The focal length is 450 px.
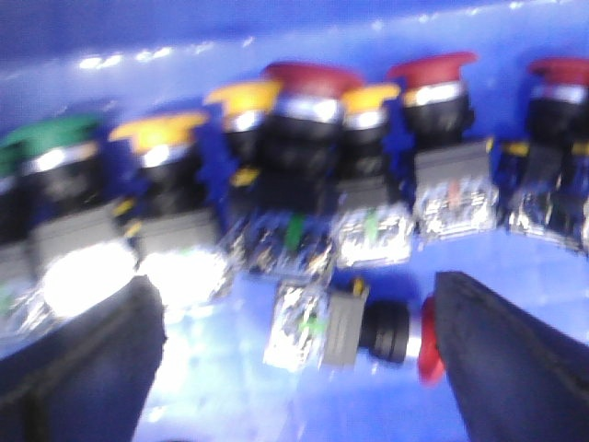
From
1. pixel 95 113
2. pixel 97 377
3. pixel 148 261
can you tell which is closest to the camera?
pixel 97 377

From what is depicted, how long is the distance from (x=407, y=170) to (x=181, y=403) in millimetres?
152

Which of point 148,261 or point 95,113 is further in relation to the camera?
point 95,113

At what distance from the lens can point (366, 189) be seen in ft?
0.628

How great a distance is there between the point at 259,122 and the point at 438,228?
8.8 centimetres

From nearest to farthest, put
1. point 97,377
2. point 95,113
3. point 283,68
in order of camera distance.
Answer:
point 97,377 < point 283,68 < point 95,113

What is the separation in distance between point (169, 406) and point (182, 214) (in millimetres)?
98

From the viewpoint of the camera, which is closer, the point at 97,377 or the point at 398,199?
the point at 97,377

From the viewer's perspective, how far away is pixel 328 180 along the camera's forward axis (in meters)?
0.165

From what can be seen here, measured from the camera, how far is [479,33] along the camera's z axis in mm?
219

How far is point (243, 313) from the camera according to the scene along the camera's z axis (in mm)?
217

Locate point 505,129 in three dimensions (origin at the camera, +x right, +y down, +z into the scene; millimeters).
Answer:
(101, -34, 219)

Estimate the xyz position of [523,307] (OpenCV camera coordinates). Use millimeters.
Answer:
(115, 54, 230)

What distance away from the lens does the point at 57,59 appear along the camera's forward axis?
0.675 feet

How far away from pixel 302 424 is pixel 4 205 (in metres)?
0.165

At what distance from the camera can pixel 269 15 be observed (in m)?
0.210

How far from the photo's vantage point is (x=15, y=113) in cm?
20.5

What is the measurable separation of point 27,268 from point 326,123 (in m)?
0.133

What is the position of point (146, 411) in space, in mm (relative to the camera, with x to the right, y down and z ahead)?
(-70, 100, 216)

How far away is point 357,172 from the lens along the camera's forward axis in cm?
19.1

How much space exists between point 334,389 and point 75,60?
19.7 centimetres

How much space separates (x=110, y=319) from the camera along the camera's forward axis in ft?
0.278

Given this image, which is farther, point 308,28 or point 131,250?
point 308,28
